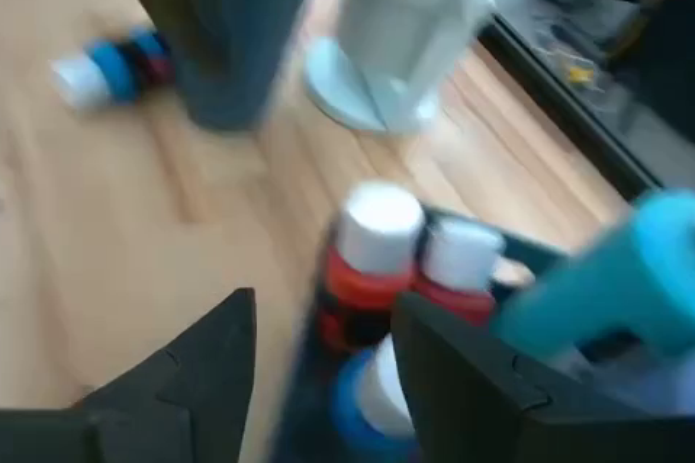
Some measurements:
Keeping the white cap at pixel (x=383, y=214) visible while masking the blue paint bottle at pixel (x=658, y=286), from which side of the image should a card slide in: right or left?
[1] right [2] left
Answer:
1
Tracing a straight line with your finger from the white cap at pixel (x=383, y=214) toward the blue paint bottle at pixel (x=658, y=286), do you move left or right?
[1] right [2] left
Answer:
1
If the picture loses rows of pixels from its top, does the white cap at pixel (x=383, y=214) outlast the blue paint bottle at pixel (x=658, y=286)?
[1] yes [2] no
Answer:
2
